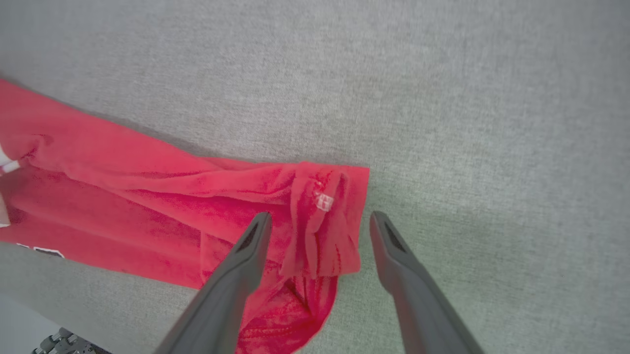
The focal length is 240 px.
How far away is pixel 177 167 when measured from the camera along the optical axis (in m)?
0.15

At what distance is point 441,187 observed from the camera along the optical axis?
0.472ft

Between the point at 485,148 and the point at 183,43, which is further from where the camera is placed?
the point at 183,43

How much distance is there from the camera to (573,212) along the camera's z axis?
13.1 cm

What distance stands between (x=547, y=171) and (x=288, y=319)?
0.17 meters

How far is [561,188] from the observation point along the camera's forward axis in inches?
5.26

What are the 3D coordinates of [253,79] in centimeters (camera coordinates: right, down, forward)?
(-4.3, -6.9, 16.9)

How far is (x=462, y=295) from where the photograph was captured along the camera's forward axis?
0.450 ft

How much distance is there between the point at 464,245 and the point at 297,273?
9.6cm

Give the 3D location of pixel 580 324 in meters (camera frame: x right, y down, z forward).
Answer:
(0.144, 0.079, 0.124)

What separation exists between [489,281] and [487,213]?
0.126ft

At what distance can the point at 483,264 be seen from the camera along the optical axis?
0.14m

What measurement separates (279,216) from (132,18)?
0.22 metres

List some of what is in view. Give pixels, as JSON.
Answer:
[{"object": "small white label", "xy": [324, 201]}]

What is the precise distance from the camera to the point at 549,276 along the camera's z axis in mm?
130

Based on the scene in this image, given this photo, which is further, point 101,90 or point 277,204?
point 101,90

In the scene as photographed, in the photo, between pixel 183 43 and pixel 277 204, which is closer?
pixel 277 204

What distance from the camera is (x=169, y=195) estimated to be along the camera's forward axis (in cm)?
15.1
